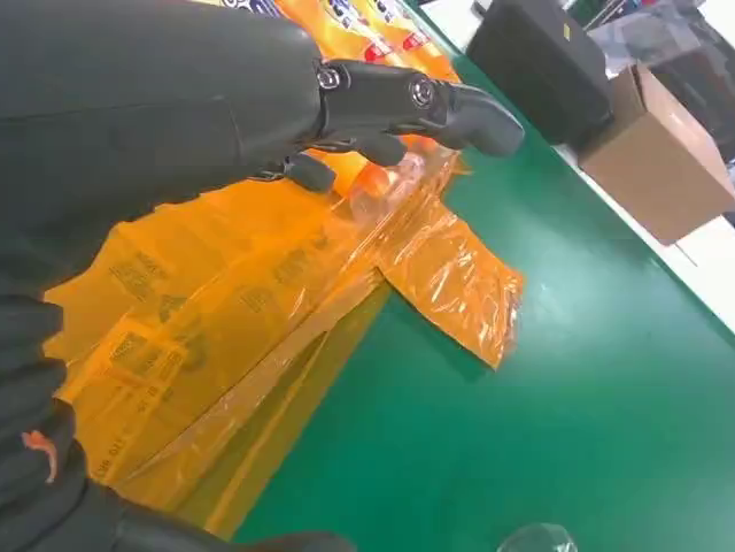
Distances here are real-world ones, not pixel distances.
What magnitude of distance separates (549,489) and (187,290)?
279mm

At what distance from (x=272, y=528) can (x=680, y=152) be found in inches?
29.11

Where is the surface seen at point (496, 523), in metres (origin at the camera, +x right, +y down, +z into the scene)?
(0.082, 0.157, 0.303)

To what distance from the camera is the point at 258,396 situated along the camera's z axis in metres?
0.27

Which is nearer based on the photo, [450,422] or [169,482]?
[169,482]

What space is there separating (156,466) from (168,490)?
1.2 cm

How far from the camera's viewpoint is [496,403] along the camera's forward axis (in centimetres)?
36.2

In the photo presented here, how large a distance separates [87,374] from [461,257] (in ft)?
0.96

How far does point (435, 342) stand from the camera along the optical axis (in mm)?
362

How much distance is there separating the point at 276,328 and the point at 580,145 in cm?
65.5

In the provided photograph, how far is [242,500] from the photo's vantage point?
234 millimetres

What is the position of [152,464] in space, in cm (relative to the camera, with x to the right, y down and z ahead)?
(-9.3, 8.2, 22.1)

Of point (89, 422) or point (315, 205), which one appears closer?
point (89, 422)

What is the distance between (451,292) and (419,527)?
181 mm

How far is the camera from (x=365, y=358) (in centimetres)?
31.8

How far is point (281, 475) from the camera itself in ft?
0.82

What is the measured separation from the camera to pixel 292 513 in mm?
242

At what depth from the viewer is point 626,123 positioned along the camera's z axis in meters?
0.69

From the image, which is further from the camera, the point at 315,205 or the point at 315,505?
the point at 315,205

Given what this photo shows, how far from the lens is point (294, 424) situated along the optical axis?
10.54 inches

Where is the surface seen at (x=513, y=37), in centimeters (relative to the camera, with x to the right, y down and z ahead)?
(20.4, -33.2, 66.6)
